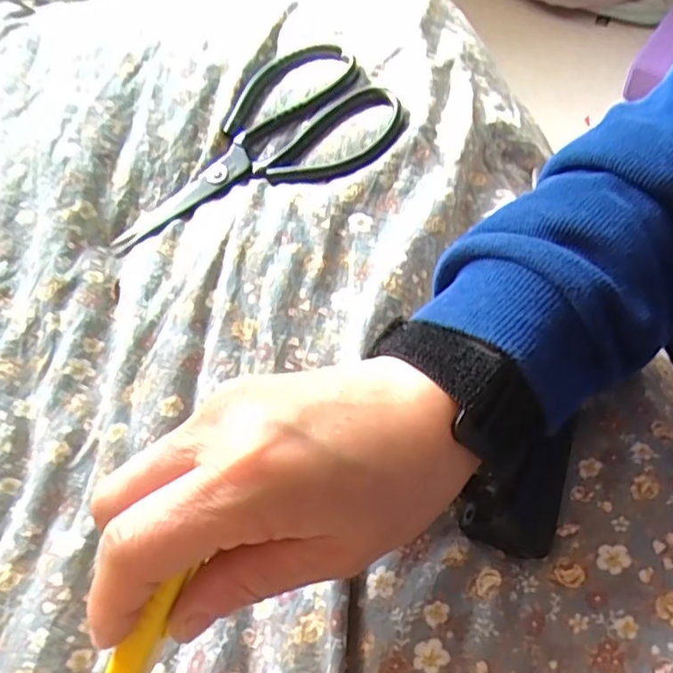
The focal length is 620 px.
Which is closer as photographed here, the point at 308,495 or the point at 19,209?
the point at 308,495

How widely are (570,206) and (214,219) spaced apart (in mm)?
205

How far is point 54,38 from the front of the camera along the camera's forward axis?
465 millimetres

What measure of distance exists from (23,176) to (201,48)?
137mm

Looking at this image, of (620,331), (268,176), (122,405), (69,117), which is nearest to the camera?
(620,331)

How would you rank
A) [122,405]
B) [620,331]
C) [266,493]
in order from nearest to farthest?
[266,493], [620,331], [122,405]

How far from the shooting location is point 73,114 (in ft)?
1.340

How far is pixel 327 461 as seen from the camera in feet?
0.577

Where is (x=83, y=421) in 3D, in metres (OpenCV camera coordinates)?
(-0.120, 0.042, 0.314)

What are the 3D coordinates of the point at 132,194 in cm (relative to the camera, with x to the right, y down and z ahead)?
(-11.8, -8.2, 38.7)

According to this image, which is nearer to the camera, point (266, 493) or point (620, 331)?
point (266, 493)

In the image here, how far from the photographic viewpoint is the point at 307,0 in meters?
0.426

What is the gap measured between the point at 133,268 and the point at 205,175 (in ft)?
0.228

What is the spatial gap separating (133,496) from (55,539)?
0.122m

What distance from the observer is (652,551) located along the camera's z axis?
0.761 feet

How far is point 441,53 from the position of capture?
0.406 m

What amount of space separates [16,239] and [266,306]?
158 mm

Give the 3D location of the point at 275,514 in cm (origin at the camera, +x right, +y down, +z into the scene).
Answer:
(-1.6, 4.9, 17.1)

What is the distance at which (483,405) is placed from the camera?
19.8cm

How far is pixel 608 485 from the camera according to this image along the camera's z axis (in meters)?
0.252

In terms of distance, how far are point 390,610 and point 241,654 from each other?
64 millimetres

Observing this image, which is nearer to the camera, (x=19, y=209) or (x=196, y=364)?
(x=196, y=364)

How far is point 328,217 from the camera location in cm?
34.0
